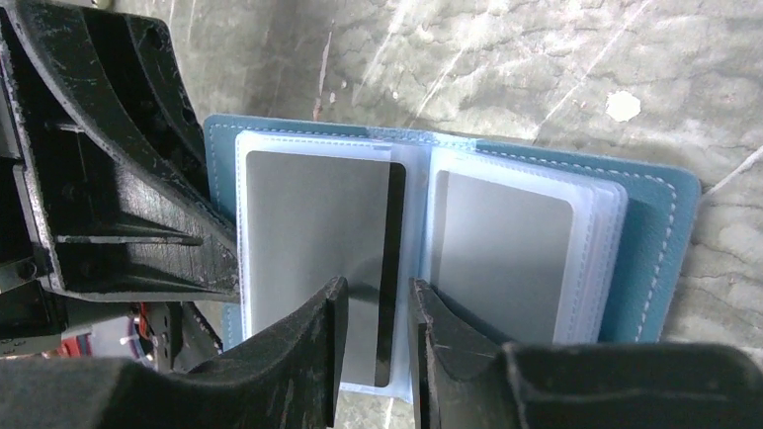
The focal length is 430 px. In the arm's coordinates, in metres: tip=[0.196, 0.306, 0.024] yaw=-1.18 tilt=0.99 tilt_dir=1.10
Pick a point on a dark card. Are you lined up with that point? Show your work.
Dark card: pixel (392, 248)
Spot straight below the gripper: (377, 288)
Offset right in the image ≈ 0.007 m
Offset up in the image ≈ 0.015 m
Image right, in the arm's axes = (cos(yaw), sin(yaw)) = (cos(-1.18), sin(-1.18)) = (0.381, -0.925)
Image up, in the arm's axes = (-sin(yaw), cos(yaw)) = (0.925, 0.381)
Move = offset right × image right + offset up × image up = 0.007 × (0.381, -0.925) + 0.015 × (0.925, 0.381) = (0.017, -0.001) m
Target = tip + move = (0.196, 0.306) + (0.017, -0.001) = (0.213, 0.305) m
Length of the move = √(0.017² + (-0.001)²) = 0.017 m
Lined up (within 0.02 m)? 0.017 < 0.02, so yes
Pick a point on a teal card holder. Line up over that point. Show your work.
Teal card holder: pixel (650, 248)
Spot straight below the gripper: (377, 288)
Offset right in the image ≈ 0.079 m
Offset up in the image ≈ 0.024 m
Image right, in the arm's axes = (cos(yaw), sin(yaw)) = (cos(-1.18), sin(-1.18)) = (0.381, -0.925)
Image up, in the arm's axes = (-sin(yaw), cos(yaw)) = (0.925, 0.381)
Move = offset right × image right + offset up × image up = 0.079 × (0.381, -0.925) + 0.024 × (0.925, 0.381) = (0.052, -0.064) m
Target = tip + move = (0.196, 0.306) + (0.052, -0.064) = (0.248, 0.242) m
Length of the move = √(0.052² + (-0.064)²) = 0.082 m
Lined up before the move (within 0.02 m)? 0.082 ≥ 0.02, so no
